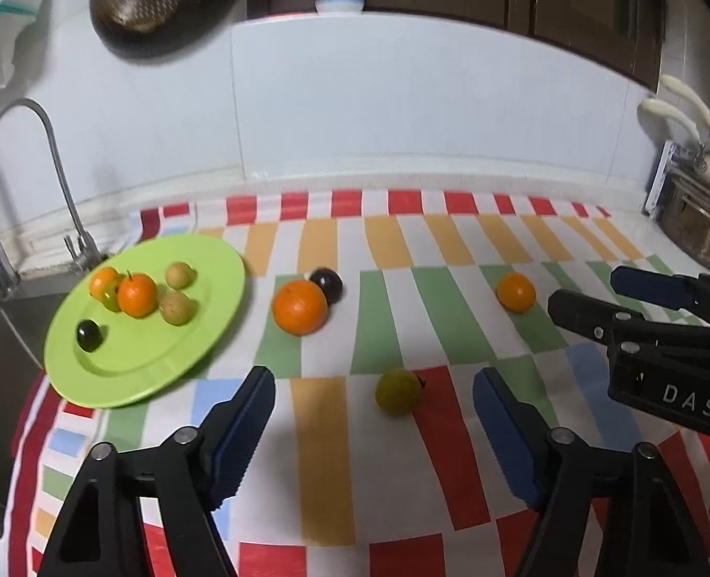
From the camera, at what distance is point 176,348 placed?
0.704 ft

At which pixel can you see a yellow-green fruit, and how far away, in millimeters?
[398,393], 178 millimeters

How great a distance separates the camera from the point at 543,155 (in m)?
0.396

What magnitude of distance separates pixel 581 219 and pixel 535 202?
8.2 centimetres

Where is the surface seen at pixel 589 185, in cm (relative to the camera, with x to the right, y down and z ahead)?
(38.4, -17.1, 41.2)

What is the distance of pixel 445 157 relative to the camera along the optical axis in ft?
1.301

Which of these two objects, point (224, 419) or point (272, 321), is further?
point (272, 321)

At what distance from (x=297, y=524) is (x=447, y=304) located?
20.1 centimetres

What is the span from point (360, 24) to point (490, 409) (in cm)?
38.9

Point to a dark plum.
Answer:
(326, 284)

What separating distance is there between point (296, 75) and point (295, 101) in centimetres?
3.3

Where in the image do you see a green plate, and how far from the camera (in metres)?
(209, 266), 0.293 metres

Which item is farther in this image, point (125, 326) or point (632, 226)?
point (632, 226)

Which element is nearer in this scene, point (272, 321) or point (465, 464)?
point (465, 464)

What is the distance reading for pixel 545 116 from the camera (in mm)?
355

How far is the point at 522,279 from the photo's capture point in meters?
0.244

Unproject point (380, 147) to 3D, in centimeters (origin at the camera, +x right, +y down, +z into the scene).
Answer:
(3.1, -17.9, 38.4)

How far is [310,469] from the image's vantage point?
160mm

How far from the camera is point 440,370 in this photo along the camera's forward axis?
21.1 cm

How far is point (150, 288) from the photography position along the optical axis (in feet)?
0.802
